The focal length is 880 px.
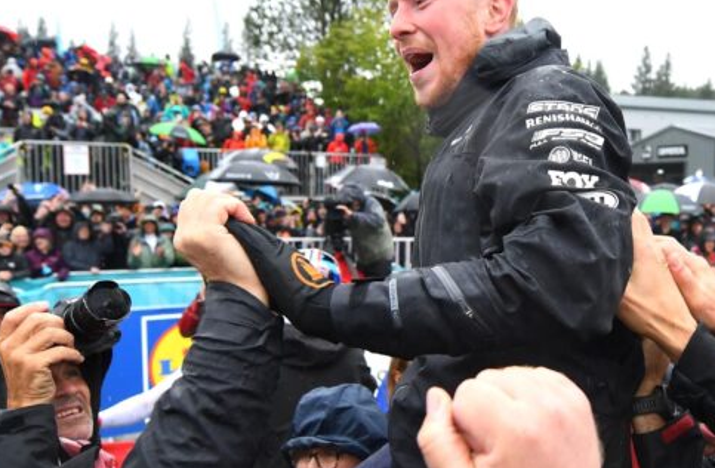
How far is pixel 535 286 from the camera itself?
1.53m

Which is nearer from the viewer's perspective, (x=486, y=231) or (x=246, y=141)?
(x=486, y=231)

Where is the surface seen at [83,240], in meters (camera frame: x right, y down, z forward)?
(-3.77, 0.11, 12.57)

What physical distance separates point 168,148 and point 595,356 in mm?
21879

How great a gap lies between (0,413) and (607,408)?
61.5 inches

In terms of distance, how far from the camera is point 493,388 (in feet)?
3.29

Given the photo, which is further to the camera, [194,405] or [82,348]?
[82,348]

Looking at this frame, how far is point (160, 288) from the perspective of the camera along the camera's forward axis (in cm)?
879

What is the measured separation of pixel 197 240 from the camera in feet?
5.12

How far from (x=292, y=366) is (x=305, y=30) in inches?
1671

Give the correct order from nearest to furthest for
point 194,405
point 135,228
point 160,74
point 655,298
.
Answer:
1. point 194,405
2. point 655,298
3. point 135,228
4. point 160,74

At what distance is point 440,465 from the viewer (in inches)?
39.5

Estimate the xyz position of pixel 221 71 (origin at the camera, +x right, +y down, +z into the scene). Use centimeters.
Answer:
(-546, -654, 3663)

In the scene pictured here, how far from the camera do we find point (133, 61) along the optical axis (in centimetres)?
3514

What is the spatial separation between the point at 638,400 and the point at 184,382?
102cm

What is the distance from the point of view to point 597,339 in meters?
1.83

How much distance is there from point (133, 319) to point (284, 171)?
9.24 meters

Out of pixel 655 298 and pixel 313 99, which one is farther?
pixel 313 99

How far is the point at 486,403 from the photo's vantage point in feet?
3.26

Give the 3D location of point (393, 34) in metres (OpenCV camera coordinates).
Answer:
(0.09, -0.51, 2.29)

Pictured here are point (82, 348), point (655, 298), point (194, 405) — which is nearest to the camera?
point (194, 405)

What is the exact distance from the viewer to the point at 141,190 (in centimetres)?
2130

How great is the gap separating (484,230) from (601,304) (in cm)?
35
